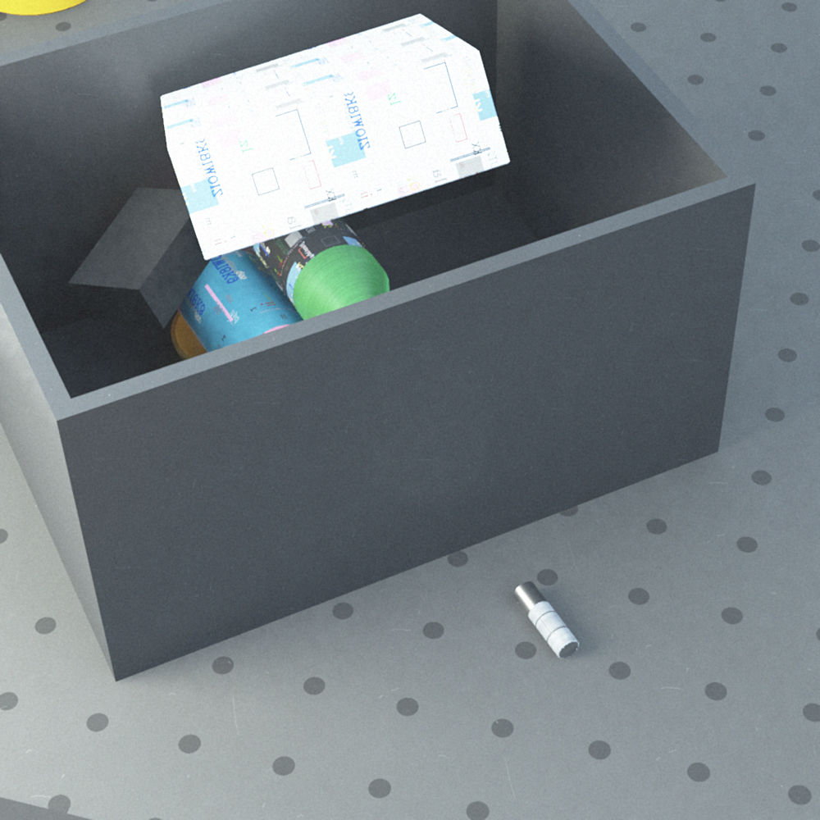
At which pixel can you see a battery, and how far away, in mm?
(546,620), 1122 mm

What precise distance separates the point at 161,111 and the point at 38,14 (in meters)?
0.380

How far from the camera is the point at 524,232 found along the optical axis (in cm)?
136.6

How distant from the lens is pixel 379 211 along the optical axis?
136.9cm

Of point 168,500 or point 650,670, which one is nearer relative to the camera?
point 168,500

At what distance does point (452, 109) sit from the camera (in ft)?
3.364

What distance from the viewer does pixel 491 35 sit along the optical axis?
51.34 inches

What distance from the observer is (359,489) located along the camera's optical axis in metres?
1.095

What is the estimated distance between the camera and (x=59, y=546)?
3.807 feet

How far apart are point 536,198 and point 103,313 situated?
0.316m

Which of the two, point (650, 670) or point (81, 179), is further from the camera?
point (81, 179)

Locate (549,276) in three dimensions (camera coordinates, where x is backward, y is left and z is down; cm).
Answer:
(-104.3, -7.5, -7.1)

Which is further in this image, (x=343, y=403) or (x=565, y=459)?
(x=565, y=459)

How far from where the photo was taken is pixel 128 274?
118.2cm

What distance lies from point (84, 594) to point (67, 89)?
0.308 meters

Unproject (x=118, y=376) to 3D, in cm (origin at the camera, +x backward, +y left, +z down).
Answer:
(-127.8, 19.1, -2.2)

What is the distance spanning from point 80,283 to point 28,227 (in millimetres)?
75

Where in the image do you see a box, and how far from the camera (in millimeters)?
[330,132], 1020 millimeters

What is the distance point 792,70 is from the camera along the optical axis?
4.890 ft
